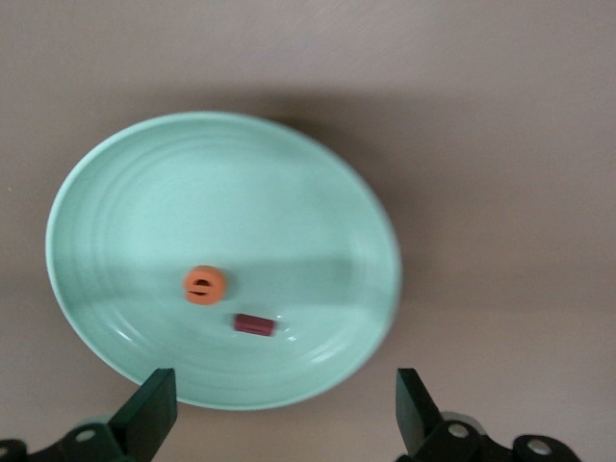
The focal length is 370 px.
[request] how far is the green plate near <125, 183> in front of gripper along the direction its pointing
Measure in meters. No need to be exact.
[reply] 0.05 m.
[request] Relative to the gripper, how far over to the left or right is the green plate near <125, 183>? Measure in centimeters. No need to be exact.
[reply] Left 9 cm.
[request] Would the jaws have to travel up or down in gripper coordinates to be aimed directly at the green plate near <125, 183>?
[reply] Up.
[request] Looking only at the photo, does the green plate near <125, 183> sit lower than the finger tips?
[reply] No.
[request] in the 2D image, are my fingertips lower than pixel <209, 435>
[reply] No.
